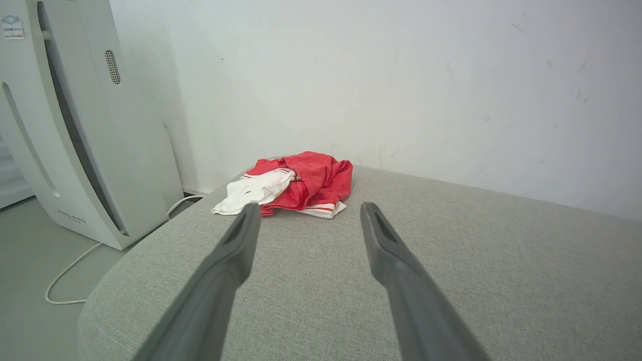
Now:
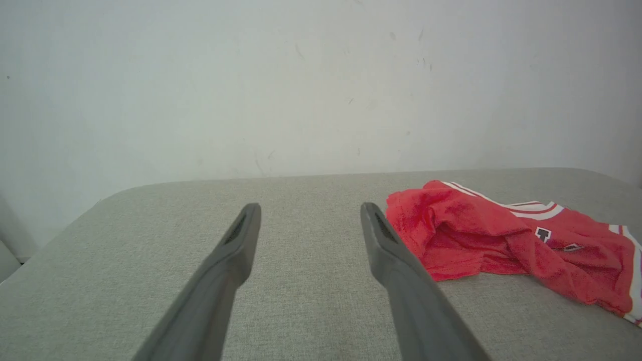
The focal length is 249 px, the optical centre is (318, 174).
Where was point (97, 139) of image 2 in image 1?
[266, 114]
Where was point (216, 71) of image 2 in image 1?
[370, 76]
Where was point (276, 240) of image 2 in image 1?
[409, 217]
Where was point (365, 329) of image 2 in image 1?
[484, 296]
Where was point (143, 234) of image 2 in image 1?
hidden
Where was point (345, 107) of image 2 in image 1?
[479, 125]
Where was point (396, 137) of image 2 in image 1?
[526, 164]
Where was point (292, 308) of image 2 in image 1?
[424, 263]
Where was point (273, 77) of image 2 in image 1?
[417, 87]
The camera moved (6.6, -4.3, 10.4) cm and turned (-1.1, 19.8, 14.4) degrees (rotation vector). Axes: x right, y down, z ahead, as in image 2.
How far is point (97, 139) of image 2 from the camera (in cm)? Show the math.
Same point in image 1: (266, 114)
Lens distortion: too large to triangulate
Depth ≈ 59.3 cm
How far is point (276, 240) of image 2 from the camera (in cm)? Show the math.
Same point in image 1: (409, 217)
Lens distortion: small
With the camera's turn undone = (409, 217) rotated by (1.1, -19.8, -14.4) degrees = (326, 197)
Shift in x = 326 - 276 = 50 px
Pixels from centre = 326 - 318 = 8 px
Depth = (focal length × move right - pixels from centre × move ahead) / shift = (249 × 6.6 - 8 × 10.4) / 50 = (1643.4 - 83.2) / 50 = 1560.2 / 50 = 31.2 cm
